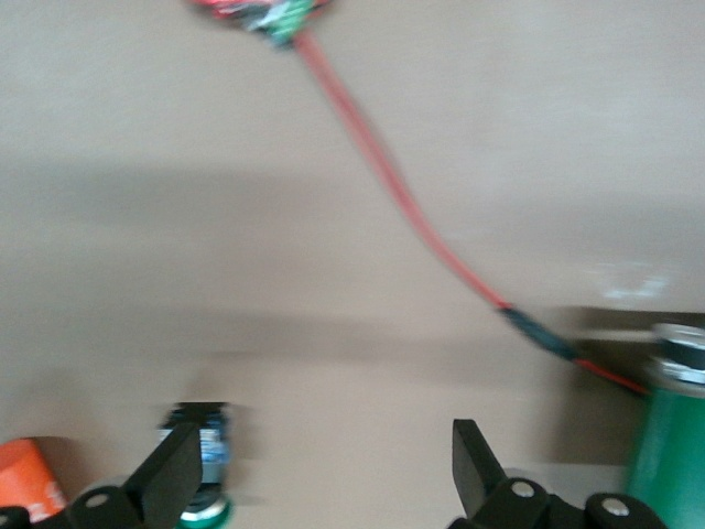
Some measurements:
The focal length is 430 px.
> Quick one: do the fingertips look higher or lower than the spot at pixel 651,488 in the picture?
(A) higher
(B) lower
(A) higher
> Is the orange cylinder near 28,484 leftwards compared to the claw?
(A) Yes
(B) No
(A) Yes
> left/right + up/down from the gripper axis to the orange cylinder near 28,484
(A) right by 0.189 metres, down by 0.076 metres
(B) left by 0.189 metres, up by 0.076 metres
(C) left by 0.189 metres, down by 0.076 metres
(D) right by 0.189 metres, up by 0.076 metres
(C) left by 0.189 metres, down by 0.076 metres
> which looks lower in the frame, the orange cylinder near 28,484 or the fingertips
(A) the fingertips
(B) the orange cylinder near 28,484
(B) the orange cylinder near 28,484
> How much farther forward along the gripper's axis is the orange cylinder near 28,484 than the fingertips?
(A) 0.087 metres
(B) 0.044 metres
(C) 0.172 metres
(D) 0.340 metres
(A) 0.087 metres
